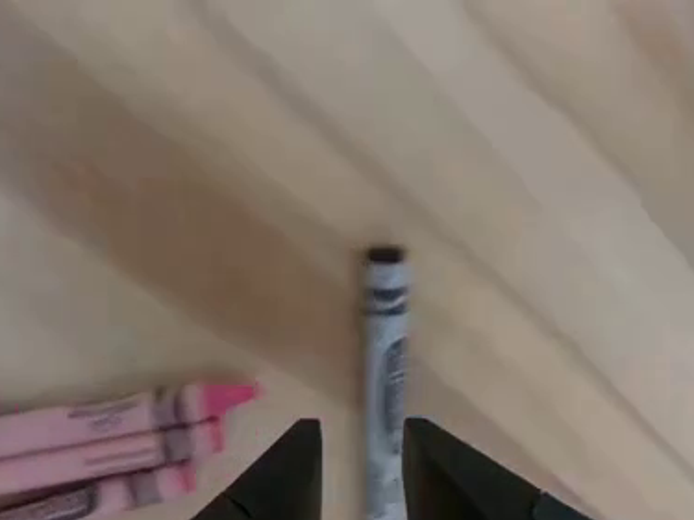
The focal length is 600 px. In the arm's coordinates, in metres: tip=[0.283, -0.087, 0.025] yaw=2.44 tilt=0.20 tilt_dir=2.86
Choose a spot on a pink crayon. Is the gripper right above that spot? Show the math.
Pink crayon: at (32, 432)
Spot straight below the gripper: (329, 378)
Error right in the image ≈ -0.064 m
Error up in the image ≈ -0.005 m
Image right, in the arm's axes = (cos(yaw), sin(yaw)) = (cos(2.44), sin(2.44)) = (-0.764, 0.645)
Image up, in the arm's axes = (-sin(yaw), cos(yaw)) = (-0.645, -0.764)
Move = error right × image right + error up × image up = -0.064 × (-0.764, 0.645) + (-0.005) × (-0.645, -0.764) = (0.052, -0.037) m
Target = tip + move = (0.283, -0.087) + (0.052, -0.037) = (0.335, -0.124) m
Length of the move = √(0.052² + (-0.037)²) = 0.064 m
Lined up (within 0.02 m)? 0.064 ≥ 0.02, so no
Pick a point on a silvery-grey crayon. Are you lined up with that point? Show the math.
Silvery-grey crayon: at (385, 306)
Spot straight below the gripper: (329, 378)
Error right in the image ≈ 0.011 m
Error up in the image ≈ 0.017 m
Image right, in the arm's axes = (cos(yaw), sin(yaw)) = (cos(2.44), sin(2.44)) = (-0.764, 0.645)
Image up, in the arm's axes = (-sin(yaw), cos(yaw)) = (-0.645, -0.764)
Move = error right × image right + error up × image up = 0.011 × (-0.764, 0.645) + 0.017 × (-0.645, -0.764) = (-0.019, -0.006) m
Target = tip + move = (0.283, -0.087) + (-0.019, -0.006) = (0.264, -0.093) m
Length of the move = √((-0.019)² + (-0.006)²) = 0.01992 m
Lined up (within 0.02 m)? 0.01992 < 0.02, so yes
